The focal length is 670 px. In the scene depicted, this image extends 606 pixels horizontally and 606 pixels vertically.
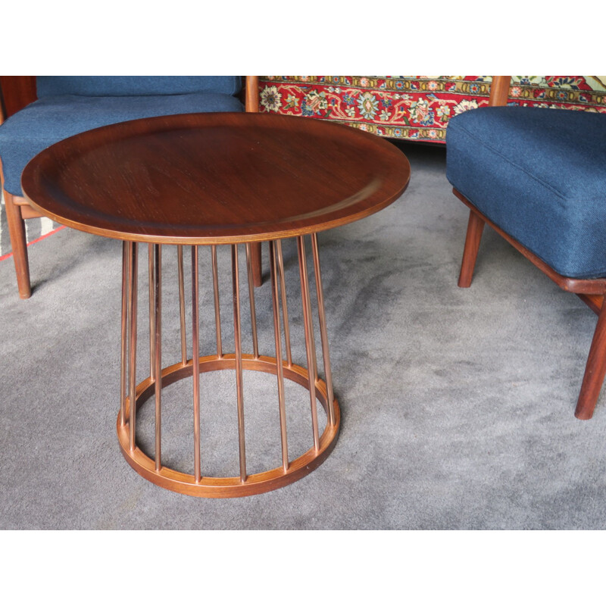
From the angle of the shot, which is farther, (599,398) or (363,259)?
(363,259)

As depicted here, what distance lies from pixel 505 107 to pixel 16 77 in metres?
2.20

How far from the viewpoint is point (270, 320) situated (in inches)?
69.1

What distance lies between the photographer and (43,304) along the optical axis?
1.82 m

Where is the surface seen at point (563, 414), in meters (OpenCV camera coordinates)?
(0.55, 0.24, 1.42)

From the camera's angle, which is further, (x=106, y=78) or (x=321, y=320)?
(x=106, y=78)

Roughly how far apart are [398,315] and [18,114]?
1.18m

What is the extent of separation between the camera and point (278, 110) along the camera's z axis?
8.85 feet

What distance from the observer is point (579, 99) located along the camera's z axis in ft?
7.75

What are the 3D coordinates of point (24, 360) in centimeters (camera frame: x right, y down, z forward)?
(-66, 14, 159)

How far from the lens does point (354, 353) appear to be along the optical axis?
1.62 meters

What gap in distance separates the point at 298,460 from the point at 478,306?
2.59 feet

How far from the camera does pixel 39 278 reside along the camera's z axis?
196 centimetres

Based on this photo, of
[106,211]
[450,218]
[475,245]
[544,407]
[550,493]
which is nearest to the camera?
[106,211]

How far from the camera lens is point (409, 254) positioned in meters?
2.10

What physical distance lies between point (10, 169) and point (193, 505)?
3.42 ft

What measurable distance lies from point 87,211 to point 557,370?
111 centimetres

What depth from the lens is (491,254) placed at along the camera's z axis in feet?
6.88

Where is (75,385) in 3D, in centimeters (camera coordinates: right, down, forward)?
(-51, 19, 150)

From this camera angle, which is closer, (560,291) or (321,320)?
(321,320)

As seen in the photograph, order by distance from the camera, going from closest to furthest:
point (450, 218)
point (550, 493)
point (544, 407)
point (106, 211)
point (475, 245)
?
point (106, 211) → point (550, 493) → point (544, 407) → point (475, 245) → point (450, 218)

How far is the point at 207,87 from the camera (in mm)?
2104

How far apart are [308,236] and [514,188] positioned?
991 millimetres
